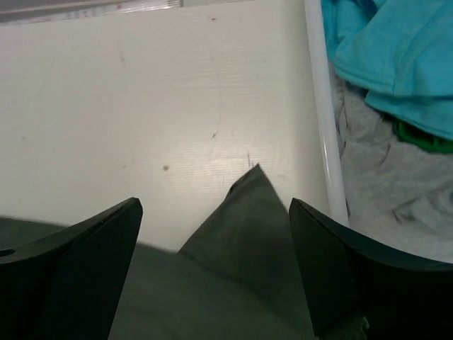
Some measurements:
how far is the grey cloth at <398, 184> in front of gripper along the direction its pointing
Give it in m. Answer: 0.086 m.
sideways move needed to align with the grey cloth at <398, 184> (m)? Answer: Right 0.178 m.
